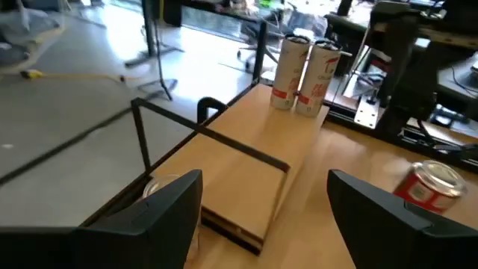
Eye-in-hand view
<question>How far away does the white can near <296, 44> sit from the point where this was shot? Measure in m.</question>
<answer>~0.477 metres</answer>
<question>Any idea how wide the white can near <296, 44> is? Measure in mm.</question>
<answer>~52 millimetres</answer>
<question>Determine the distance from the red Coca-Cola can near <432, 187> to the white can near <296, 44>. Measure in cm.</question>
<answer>~33.0 centimetres</answer>
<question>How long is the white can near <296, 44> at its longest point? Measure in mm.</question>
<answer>~158 millimetres</answer>
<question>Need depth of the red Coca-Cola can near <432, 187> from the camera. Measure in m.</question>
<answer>~0.320 metres</answer>
